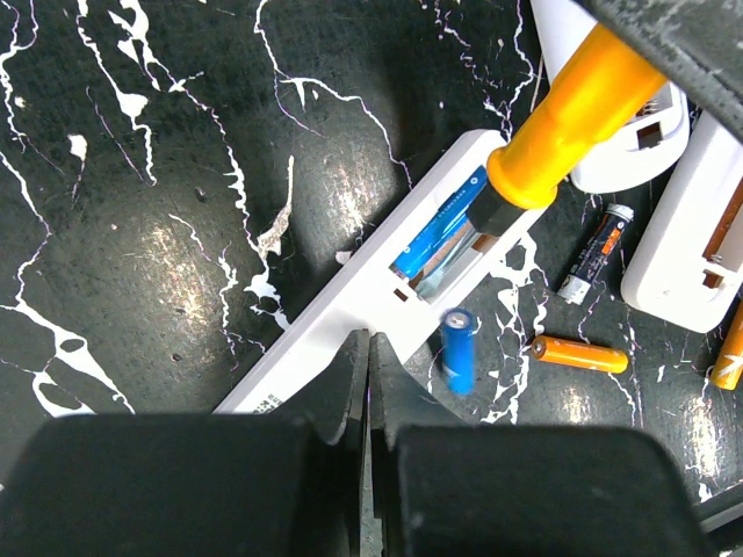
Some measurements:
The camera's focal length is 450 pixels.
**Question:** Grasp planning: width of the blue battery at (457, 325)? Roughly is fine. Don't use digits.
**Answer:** One centimetre.

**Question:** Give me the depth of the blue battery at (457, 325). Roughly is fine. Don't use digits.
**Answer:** Sixteen centimetres.

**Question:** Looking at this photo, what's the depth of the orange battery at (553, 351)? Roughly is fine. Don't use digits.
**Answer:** Nineteen centimetres.

